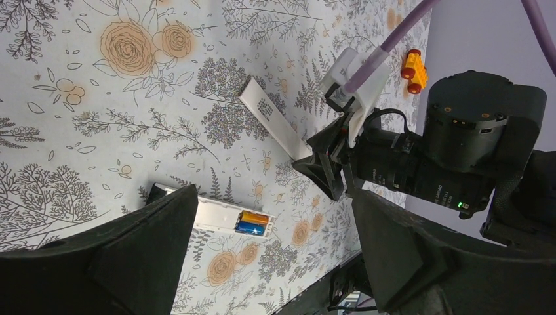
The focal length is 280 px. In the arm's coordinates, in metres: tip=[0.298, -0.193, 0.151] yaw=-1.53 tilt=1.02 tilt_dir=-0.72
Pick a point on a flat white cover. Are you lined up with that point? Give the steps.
Flat white cover: pixel (272, 121)
Where the gripper would land if lowered vertically: (154, 159)
Offset right in the image ≈ 0.146 m
Offset up in the image ≈ 0.025 m
Image right, in the arm's axes = (cos(yaw), sin(yaw)) = (cos(-1.53), sin(-1.53)) = (0.041, -0.999)
Image up, in the arm's axes = (-sin(yaw), cos(yaw)) = (0.999, 0.041)
Move = offset right × image right + offset up × image up = 0.146 × (0.041, -0.999) + 0.025 × (0.999, 0.041) = (0.031, -0.145) m
Target = tip + move = (0.298, -0.193) + (0.031, -0.145) = (0.329, -0.338) m
Length of the move = √(0.031² + (-0.145)²) = 0.148 m
Lined up (within 0.02 m)? 0.148 ≥ 0.02, so no
